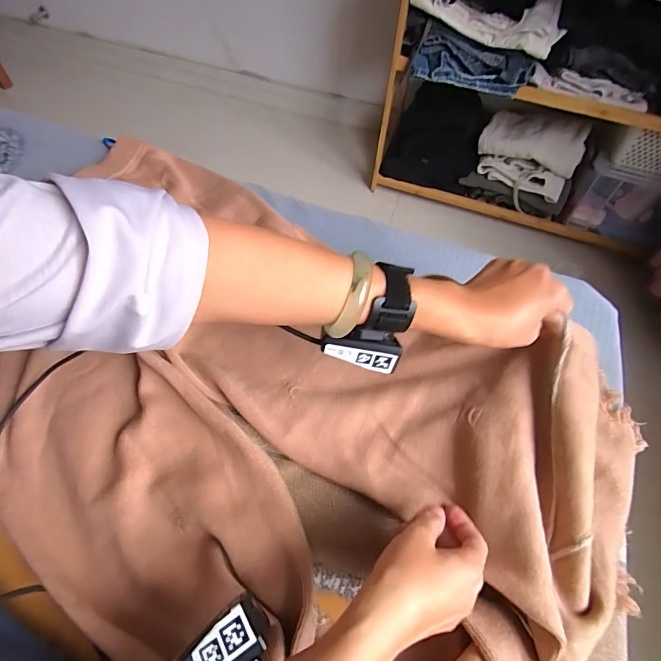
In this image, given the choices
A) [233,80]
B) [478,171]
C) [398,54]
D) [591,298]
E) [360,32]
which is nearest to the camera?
[591,298]

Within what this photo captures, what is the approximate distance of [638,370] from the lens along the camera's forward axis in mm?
1283

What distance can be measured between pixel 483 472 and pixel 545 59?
1.021 m

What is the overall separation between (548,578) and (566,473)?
8.7 cm

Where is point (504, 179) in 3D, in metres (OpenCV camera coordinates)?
(0.547, -0.475, 1.282)

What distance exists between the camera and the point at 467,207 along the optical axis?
141.1cm

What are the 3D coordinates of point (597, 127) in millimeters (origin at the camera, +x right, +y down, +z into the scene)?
(742, -565, 1132)

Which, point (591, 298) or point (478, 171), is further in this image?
point (478, 171)

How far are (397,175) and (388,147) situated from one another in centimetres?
9.8

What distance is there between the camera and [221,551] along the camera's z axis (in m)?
0.366

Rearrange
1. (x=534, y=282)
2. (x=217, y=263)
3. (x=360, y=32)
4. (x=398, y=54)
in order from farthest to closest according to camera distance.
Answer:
(x=360, y=32) → (x=398, y=54) → (x=534, y=282) → (x=217, y=263)

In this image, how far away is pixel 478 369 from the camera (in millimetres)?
435

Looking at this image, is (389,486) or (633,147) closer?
(389,486)

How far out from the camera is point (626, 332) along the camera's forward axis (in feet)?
4.321

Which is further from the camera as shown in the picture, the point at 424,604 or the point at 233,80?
the point at 233,80

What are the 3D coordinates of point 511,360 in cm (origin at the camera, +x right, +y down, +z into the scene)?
(18.8, 3.1, 42.3)

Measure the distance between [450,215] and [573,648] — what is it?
1.356 meters

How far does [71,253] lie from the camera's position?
20.0 centimetres

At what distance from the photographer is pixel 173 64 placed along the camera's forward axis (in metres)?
1.783

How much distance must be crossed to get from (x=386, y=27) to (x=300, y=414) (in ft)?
4.988

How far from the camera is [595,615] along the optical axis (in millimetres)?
321

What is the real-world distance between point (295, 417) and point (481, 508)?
196 millimetres

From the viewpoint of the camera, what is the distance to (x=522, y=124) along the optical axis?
1.246m
